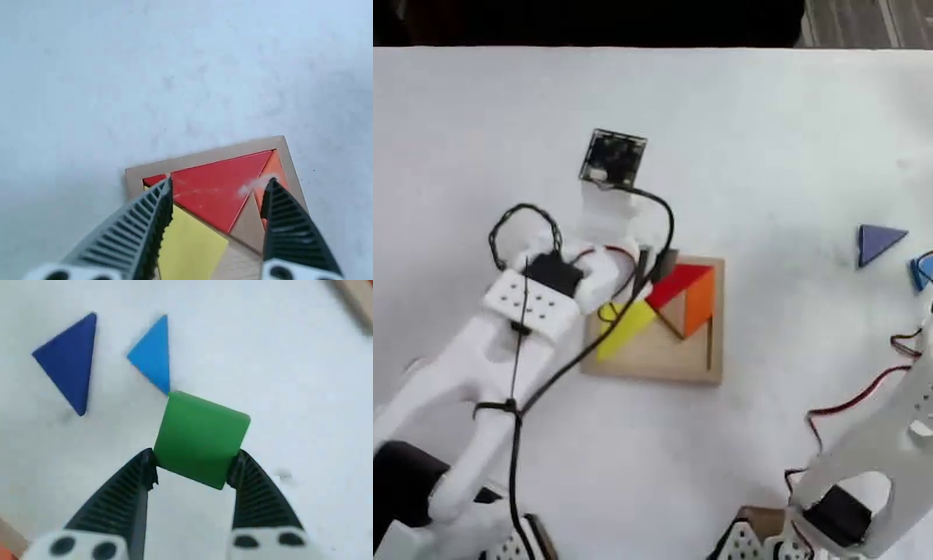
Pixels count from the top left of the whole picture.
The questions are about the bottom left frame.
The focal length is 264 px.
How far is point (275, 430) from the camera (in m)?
0.178
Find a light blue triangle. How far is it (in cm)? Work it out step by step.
Pixel: (152, 353)
Opposite edges: (127, 356), (168, 355)
Apparent size = √((168 - 127)² + (356 - 355)²) = 41 px
Actual size ≈ 2.5 cm
Depth = focal length · actual size / apparent size = 264 · 2.5 / 41 = 16.1 cm
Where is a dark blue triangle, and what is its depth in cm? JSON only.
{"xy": [68, 357], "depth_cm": 16.2}
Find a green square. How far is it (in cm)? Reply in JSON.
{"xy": [201, 436], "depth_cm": 12.0}
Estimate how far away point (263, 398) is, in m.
0.168
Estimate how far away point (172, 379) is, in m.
0.167
